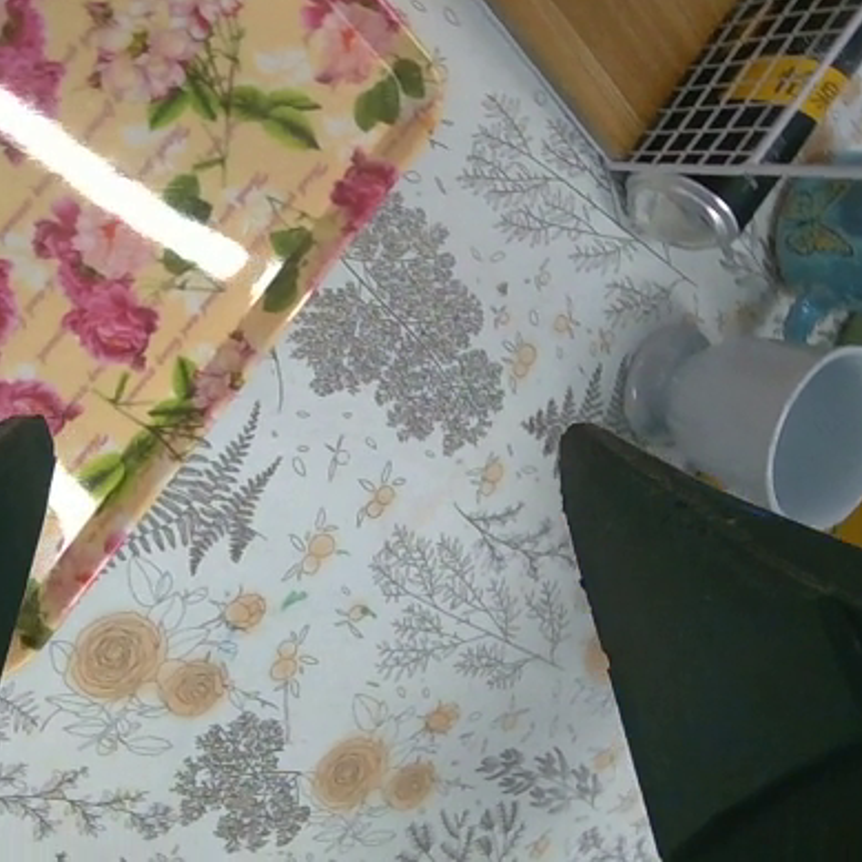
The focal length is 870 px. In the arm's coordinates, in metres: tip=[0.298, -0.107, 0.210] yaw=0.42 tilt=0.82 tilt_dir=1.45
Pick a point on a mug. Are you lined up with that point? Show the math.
Mug: at (758, 413)
Going straight down, the gripper lands at: (58, 294)
Offset right in the image ~ 0.272 m
Offset up in the image ~ -0.058 m
Image right, in the arm's axes = (cos(yaw), sin(yaw)) = (cos(0.42), sin(0.42)) = (0.913, 0.408)
Image up, in the arm's axes = (-sin(yaw), cos(yaw)) = (-0.408, 0.913)
Move = offset right * image right + offset up * image up = 0.272 * (0.913, 0.408) + (-0.058) * (-0.408, 0.913) = (0.272, 0.058) m
Goal = tip + move = (0.298, -0.107) + (0.272, 0.058) = (0.570, -0.049) m
Distance to move = sqrt(0.272**2 + 0.058**2) = 0.278 m
Lined up (within 0.02 m)? 0.278 >= 0.02, so no
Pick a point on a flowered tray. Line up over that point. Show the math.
Flowered tray: at (25, 74)
Going straight down, the gripper lands at: (58, 294)
Offset right in the image ~ -0.007 m
Offset up in the image ~ 0.075 m
Image right, in the arm's axes = (cos(yaw), sin(yaw)) = (cos(0.42), sin(0.42)) = (0.913, 0.408)
Image up, in the arm's axes = (-sin(yaw), cos(yaw)) = (-0.408, 0.913)
Move = offset right * image right + offset up * image up = -0.007 * (0.913, 0.408) + 0.075 * (-0.408, 0.913) = (-0.037, 0.066) m
Goal = tip + move = (0.298, -0.107) + (-0.037, 0.066) = (0.261, -0.041) m
Distance to move = sqrt((-0.037)**2 + 0.066**2) = 0.076 m
Already lined up (within 0.02 m)? 0.076 >= 0.02, so no
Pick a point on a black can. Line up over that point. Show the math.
Black can: at (778, 36)
Going straight down, the gripper lands at: (58, 294)
Offset right in the image ~ 0.300 m
Offset up in the image ~ 0.100 m
Image right, in the arm's axes = (cos(yaw), sin(yaw)) = (cos(0.42), sin(0.42)) = (0.913, 0.408)
Image up, in the arm's axes = (-sin(yaw), cos(yaw)) = (-0.408, 0.913)
Move = offset right * image right + offset up * image up = 0.300 * (0.913, 0.408) + 0.100 * (-0.408, 0.913) = (0.233, 0.214) m
Goal = tip + move = (0.298, -0.107) + (0.233, 0.214) = (0.531, 0.107) m
Distance to move = sqrt(0.233**2 + 0.214**2) = 0.316 m
Already lined up (within 0.02 m)? 0.316 >= 0.02, so no
